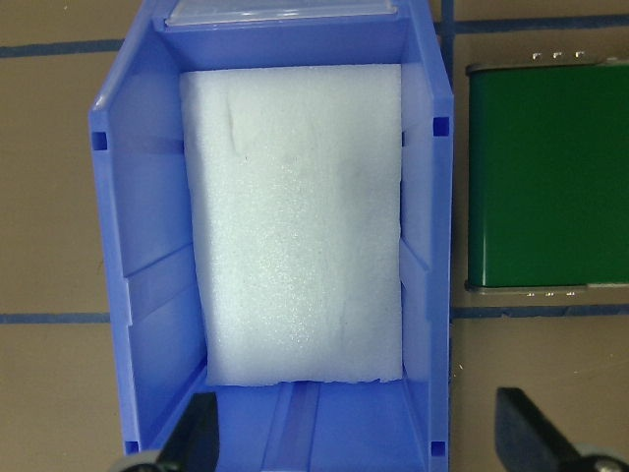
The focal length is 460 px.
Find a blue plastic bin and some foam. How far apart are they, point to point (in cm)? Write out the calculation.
Blue plastic bin: pixel (302, 425), depth ≈ 33.5 cm
Foam: pixel (293, 147), depth ≈ 35.9 cm
Offset in the image plane ≈ 20.9 cm
Depth offset = 35.9 - 33.5 = 2.4 cm
Distance = √(offset in the image plane² + depth offset²) = √(20.9² + 2.4²) = 21.0 cm
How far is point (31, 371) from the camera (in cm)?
42.9
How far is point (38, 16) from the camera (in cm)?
38.2
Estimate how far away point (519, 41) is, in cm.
36.9
